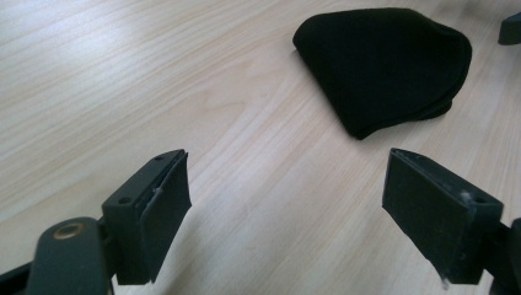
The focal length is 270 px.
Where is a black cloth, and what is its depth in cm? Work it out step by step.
Location: (386, 58)
Edge pixels: (318, 83), (467, 39)
Size in the image = sqrt((467 - 318)**2 + (83 - 39)**2) = 155 px
Actual size ~ 9.7 cm
Distance = focal length * actual size / size in the image = 270 * 9.7 / 155 = 16.9 cm
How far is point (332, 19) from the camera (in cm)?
17.9
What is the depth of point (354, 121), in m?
0.158
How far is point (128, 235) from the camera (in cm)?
6.5
